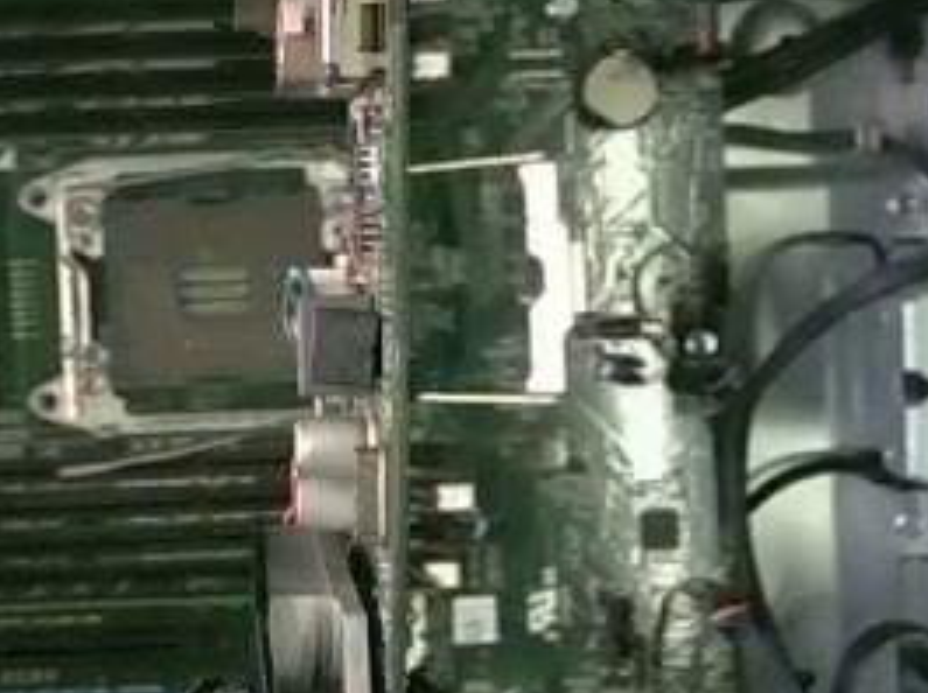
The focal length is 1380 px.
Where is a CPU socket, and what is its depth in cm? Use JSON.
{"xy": [180, 243], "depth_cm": 37.6}
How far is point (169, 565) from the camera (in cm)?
37.8
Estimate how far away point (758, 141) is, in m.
0.393
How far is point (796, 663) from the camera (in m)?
0.396
